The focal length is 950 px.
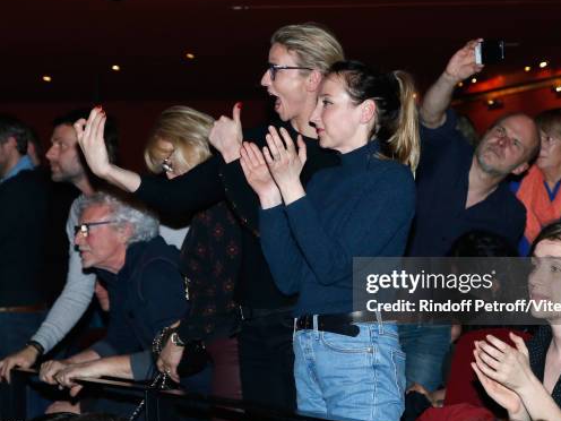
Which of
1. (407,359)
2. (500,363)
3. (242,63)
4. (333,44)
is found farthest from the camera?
(242,63)

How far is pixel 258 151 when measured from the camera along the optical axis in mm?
2329

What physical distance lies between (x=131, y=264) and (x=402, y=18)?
5558mm

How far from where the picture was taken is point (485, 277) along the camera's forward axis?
2.91 m

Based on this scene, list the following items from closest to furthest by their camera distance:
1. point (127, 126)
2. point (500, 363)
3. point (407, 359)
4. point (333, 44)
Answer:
1. point (500, 363)
2. point (333, 44)
3. point (407, 359)
4. point (127, 126)

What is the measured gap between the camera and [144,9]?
7917mm

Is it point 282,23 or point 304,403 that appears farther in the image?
point 282,23

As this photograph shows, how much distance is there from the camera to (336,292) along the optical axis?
87.7 inches

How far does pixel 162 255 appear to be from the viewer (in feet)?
10.2

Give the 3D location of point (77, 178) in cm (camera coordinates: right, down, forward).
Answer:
(-84, -13, 393)

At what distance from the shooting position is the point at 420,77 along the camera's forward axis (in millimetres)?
11512

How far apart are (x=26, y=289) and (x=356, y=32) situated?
215 inches

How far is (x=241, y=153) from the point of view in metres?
2.35

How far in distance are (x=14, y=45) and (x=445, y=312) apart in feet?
24.8

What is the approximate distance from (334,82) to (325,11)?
5.67 m

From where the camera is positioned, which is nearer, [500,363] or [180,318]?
[500,363]

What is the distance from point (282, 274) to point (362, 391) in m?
0.35

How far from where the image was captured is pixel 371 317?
2.19m

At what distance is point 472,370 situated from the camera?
8.38ft

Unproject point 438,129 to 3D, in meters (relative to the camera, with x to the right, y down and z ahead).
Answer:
(0.59, -0.30, 3.56)

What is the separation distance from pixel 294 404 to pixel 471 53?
1267 millimetres

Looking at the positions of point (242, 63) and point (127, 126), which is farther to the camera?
point (127, 126)

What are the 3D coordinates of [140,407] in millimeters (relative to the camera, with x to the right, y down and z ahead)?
(-429, 607, 2930)
